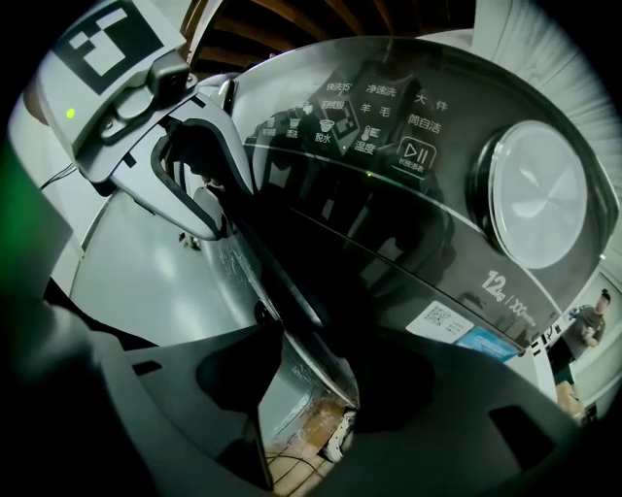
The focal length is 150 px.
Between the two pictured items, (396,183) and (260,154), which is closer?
(396,183)

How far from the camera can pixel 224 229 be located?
131 mm

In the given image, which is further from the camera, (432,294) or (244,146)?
(244,146)

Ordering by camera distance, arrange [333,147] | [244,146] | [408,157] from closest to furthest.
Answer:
[408,157] < [333,147] < [244,146]

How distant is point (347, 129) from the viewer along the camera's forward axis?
7.5 centimetres

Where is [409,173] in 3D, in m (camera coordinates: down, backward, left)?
(-0.042, -0.066, -0.054)

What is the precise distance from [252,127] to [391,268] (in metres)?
0.186

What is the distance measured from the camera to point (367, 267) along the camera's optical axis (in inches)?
4.54

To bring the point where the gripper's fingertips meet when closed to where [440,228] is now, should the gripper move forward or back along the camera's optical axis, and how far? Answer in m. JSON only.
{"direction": "back", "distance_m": 0.040}

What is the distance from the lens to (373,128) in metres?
0.066

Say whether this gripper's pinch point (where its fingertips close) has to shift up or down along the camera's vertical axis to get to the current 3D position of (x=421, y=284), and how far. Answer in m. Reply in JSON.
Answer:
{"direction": "up", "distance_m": 0.030}

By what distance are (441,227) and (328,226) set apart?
0.275ft

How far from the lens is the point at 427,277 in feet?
0.260

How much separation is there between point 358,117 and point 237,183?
0.125 meters

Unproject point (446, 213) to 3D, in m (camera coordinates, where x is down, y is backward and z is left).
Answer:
(-0.020, -0.062, -0.073)

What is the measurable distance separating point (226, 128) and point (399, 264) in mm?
190

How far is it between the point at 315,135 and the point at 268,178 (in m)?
0.064

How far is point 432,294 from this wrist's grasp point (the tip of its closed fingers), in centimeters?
9.5

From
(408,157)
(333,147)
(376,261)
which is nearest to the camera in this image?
(408,157)

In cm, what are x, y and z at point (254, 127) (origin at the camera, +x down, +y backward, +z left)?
(-12.6, -11.9, 6.0)

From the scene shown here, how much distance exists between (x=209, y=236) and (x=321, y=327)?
12.0 centimetres

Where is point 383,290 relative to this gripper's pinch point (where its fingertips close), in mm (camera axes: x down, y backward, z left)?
(-18, -8, -67)

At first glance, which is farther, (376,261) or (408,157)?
(376,261)

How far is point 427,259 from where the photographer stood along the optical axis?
0.076 meters

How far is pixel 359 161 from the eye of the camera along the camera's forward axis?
0.080 metres

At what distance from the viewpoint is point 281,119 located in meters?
0.098

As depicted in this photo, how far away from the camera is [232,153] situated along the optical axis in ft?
0.390
